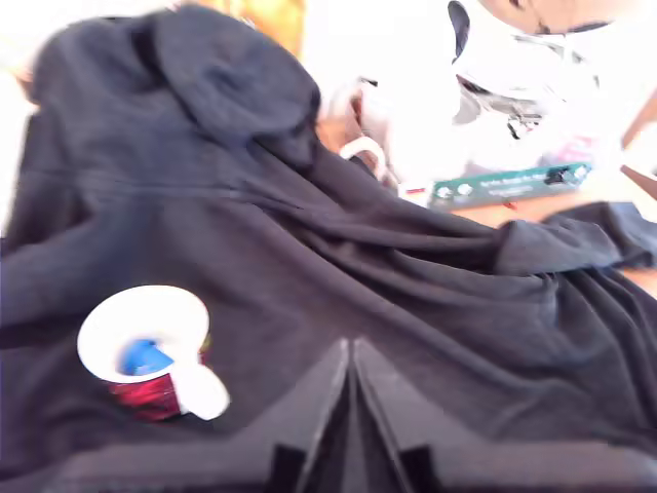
The distance separating the blue coffee capsule at pixel (x=145, y=358) and the spot at pixel (x=40, y=144) is roughly 8.2 inches.
From where the picture was taken, the blue coffee capsule at pixel (x=145, y=358) is about 14.3 inches away.
Comparing the spot at pixel (x=160, y=453) with the spot at pixel (x=311, y=444), the nearer to the camera is the spot at pixel (x=160, y=453).
